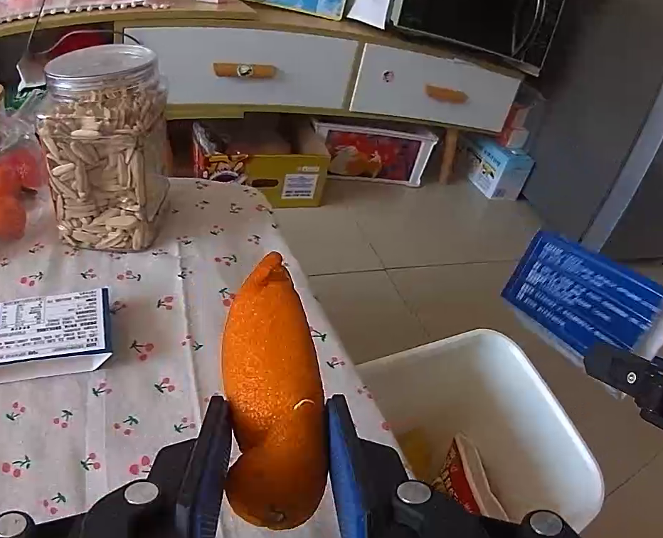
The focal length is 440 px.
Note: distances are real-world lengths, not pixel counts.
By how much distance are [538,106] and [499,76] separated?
23.7cm

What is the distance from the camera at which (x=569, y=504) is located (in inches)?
13.39

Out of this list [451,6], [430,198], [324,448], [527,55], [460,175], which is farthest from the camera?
[460,175]

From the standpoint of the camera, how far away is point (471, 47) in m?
0.938

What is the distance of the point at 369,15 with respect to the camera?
2.733 feet

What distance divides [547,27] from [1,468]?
1.227 meters

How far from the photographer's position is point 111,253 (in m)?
0.319

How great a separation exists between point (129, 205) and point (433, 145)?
96.3cm

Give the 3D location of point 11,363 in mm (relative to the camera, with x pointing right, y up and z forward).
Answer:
(-191, -54, 207)

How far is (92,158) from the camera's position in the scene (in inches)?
10.67

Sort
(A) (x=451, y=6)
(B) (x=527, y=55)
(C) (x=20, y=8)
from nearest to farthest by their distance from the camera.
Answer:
(C) (x=20, y=8), (A) (x=451, y=6), (B) (x=527, y=55)

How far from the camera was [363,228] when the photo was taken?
0.976 m

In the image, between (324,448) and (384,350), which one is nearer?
(324,448)

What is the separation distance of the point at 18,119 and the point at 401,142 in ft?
3.079

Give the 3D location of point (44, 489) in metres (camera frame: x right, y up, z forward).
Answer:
(-0.153, -0.118, 0.177)

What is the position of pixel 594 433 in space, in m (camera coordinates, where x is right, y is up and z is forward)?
(0.523, -0.301, 0.699)

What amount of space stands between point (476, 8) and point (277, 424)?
3.263 ft

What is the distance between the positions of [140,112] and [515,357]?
1.332 feet

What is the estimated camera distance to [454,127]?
108.0 centimetres

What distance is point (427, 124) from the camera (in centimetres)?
104.9

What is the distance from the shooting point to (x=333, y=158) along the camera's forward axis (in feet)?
3.510

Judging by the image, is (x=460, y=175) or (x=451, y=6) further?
(x=460, y=175)

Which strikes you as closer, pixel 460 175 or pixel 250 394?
pixel 250 394
